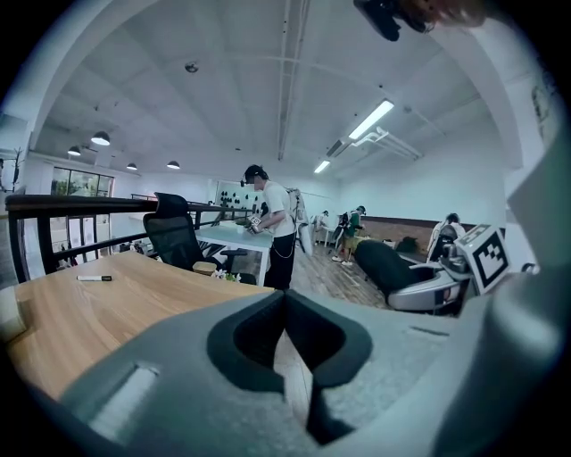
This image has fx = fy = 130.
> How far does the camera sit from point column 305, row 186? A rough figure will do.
I'd say 5.3 meters.
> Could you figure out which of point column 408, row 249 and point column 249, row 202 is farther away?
Point column 249, row 202 is the farther one.
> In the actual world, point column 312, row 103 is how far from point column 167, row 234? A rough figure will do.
That's roughly 3.2 meters.
